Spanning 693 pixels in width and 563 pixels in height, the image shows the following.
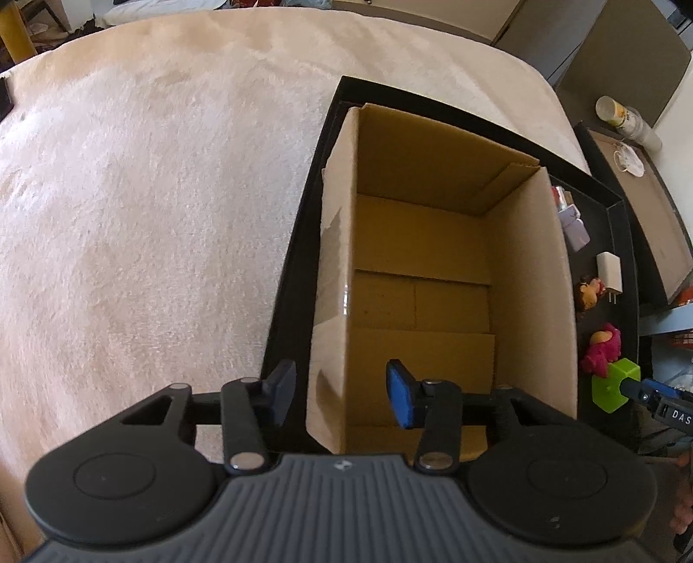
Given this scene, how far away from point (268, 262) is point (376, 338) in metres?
0.099

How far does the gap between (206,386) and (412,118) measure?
0.224 metres

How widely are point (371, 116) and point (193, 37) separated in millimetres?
349

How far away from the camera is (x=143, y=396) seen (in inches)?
7.57

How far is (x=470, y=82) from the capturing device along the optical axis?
350mm

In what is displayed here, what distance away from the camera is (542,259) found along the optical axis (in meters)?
0.200

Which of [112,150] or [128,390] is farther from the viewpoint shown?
[112,150]

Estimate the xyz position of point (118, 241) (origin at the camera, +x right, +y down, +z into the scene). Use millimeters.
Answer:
(-187, -41, 220)

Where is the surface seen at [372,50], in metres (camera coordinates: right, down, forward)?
(0.040, -0.318, 0.338)

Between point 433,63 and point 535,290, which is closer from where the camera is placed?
point 535,290

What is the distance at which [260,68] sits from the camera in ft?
0.996

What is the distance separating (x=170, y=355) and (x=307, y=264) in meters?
0.123

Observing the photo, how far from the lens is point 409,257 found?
25.1cm

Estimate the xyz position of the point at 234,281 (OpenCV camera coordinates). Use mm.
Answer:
(-81, -7, 232)

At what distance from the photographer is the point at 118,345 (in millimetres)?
198

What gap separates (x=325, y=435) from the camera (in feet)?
0.474

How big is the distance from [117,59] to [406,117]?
0.424m

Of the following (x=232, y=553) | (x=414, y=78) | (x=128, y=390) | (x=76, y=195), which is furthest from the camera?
(x=414, y=78)

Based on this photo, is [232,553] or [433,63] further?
[433,63]

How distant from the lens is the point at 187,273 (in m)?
0.226

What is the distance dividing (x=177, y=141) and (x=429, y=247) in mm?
255

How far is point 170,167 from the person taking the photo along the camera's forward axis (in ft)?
0.816

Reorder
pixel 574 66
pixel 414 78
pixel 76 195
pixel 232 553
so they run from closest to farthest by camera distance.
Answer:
pixel 232 553 → pixel 76 195 → pixel 414 78 → pixel 574 66
